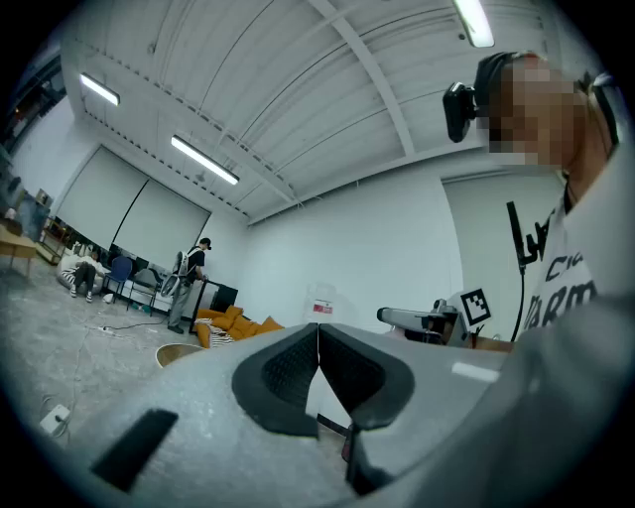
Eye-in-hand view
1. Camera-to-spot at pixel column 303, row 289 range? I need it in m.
It's about 1.81m away.
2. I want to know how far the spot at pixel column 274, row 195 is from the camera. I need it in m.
2.85m or so.
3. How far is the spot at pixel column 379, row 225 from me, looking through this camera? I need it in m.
Roughly 1.51m from the viewpoint.
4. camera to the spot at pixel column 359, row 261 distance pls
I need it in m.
It's roughly 1.48m from the lens.
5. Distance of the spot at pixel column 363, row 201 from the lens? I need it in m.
The depth is 1.79m.
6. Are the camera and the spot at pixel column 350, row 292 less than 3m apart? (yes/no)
Yes.
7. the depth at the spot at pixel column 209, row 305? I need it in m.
The depth is 2.44m.
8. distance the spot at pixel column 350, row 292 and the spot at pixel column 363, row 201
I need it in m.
I get 1.12m.
